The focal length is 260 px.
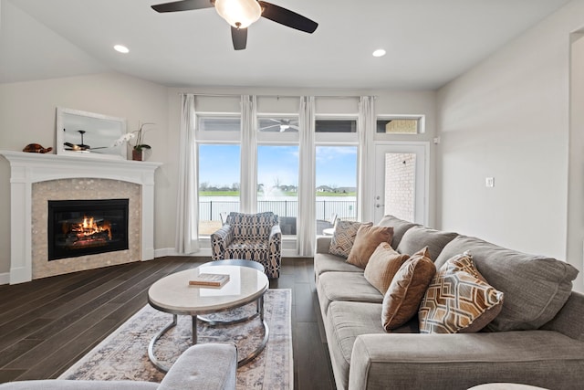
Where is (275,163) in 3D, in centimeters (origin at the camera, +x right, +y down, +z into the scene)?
(-30, -57, 468)

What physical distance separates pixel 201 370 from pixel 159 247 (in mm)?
4215

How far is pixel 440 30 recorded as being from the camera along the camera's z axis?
2879 mm

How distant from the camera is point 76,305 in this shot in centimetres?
266

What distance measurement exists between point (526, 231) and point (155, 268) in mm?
4810

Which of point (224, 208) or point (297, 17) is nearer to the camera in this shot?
point (297, 17)

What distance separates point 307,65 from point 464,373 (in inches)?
147

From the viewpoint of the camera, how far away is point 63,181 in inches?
144

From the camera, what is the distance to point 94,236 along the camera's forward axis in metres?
3.95

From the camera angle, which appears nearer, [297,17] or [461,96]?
[297,17]

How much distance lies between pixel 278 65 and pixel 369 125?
1866mm

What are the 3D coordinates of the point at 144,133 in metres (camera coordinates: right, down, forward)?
(-2.47, -1.03, 4.36)

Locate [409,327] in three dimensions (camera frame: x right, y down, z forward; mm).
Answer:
(647, 730, 1435)

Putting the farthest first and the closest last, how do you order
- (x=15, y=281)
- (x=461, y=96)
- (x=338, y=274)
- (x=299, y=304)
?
(x=461, y=96)
(x=15, y=281)
(x=299, y=304)
(x=338, y=274)

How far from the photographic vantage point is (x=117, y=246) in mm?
4090

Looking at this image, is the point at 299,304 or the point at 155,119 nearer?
the point at 299,304

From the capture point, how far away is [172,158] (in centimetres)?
457

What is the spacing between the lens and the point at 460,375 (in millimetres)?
955

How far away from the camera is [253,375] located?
66.2 inches

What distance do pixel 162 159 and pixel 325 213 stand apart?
3.02 meters

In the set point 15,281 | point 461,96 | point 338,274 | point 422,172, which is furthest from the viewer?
point 422,172

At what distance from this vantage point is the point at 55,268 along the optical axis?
11.6 ft

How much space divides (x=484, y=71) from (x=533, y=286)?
3.50 m
